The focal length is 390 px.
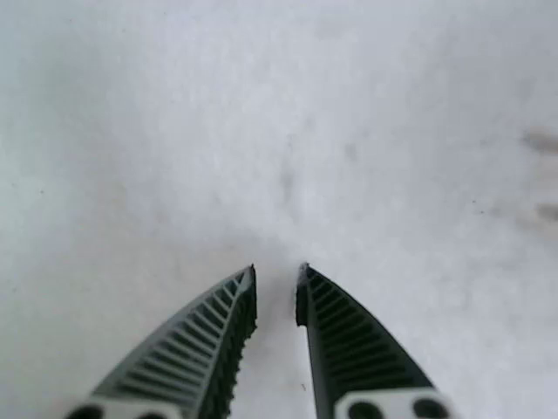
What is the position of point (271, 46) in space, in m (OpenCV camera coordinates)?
(-0.002, -0.054, 0.132)

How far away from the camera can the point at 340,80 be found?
128mm

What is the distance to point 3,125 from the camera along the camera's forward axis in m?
0.150

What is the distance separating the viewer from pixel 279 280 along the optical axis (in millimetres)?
132

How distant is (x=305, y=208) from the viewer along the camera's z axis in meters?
0.130

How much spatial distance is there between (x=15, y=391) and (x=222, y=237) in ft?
0.336

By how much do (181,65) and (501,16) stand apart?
104 millimetres

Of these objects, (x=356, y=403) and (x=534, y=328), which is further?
(x=534, y=328)

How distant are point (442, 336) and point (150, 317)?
0.321ft

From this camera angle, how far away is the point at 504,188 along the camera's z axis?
0.395ft

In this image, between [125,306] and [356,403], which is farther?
[125,306]

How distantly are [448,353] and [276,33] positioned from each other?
117 millimetres

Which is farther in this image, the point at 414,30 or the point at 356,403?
the point at 414,30

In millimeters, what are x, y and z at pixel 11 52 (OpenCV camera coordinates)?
(-102, -60, 150)

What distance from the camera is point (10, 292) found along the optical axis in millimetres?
149

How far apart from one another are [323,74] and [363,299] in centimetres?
7.4

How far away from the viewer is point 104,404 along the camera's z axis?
2.88 inches

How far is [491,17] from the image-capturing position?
0.121m

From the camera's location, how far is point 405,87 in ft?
0.409

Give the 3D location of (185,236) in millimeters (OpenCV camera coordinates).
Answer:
(-33, 10, 137)

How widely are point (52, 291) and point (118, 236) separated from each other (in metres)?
0.033
